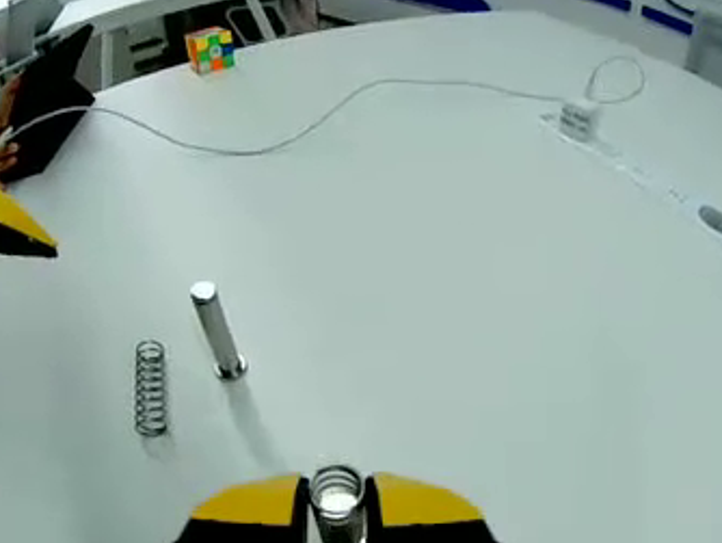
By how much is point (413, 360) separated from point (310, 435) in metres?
0.066

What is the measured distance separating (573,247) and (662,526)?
0.193 m

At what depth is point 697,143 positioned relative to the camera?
1.408 ft

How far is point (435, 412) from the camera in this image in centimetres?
20.6

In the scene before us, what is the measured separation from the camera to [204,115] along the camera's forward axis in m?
0.464

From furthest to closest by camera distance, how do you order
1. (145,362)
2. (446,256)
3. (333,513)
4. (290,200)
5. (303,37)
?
(303,37) > (290,200) > (446,256) > (145,362) > (333,513)

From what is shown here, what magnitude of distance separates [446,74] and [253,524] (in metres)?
0.571

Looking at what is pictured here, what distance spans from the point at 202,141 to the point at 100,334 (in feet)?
0.793

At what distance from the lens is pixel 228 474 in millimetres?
182

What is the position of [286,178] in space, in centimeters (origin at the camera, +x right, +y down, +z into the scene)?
(-6.0, -7.5, 35.7)

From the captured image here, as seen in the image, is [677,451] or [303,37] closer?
[677,451]

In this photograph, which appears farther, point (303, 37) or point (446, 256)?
point (303, 37)

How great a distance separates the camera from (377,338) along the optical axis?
0.787ft

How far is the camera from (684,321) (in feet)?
0.781

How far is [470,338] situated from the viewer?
0.779ft

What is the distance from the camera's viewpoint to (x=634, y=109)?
0.492 m

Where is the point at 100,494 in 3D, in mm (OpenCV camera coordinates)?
(-119, 105, 168)

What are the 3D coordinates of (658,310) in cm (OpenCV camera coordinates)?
(19.0, 2.6, 24.7)

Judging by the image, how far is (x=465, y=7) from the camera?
2464mm

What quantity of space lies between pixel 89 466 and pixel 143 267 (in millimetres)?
145

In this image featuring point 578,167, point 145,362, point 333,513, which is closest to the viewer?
point 333,513

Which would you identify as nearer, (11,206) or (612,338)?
(11,206)

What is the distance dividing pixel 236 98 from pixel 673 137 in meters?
0.528
